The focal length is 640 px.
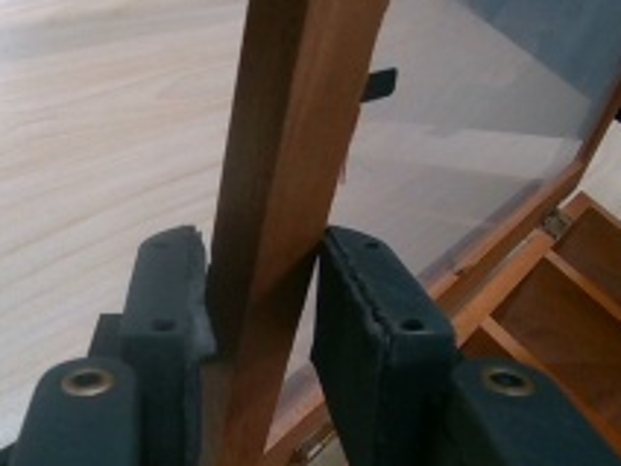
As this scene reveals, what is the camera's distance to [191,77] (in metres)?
0.339

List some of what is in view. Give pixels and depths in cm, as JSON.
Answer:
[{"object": "small hinge", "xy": [314, 461], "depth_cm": 16.5}]

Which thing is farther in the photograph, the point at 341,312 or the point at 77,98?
the point at 77,98

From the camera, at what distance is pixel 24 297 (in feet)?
0.675

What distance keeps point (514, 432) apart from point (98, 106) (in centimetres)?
26.6

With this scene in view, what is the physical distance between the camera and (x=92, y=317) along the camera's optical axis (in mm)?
214

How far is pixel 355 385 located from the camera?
0.082 m

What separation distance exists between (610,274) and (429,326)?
0.269 m

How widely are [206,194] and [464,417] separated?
8.88 inches

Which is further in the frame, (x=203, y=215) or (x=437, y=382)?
(x=203, y=215)

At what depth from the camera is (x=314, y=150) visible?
8.3 cm

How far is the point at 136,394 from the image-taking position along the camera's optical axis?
0.216 ft

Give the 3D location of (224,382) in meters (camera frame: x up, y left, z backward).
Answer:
(-0.023, 0.013, -0.096)

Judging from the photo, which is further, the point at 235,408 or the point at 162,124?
the point at 162,124

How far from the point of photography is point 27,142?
0.831 ft

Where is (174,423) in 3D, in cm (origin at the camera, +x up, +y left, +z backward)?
(-2.3, 1.7, -7.6)

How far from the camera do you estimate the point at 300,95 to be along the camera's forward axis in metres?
0.076

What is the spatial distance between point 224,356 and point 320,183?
0.096ft
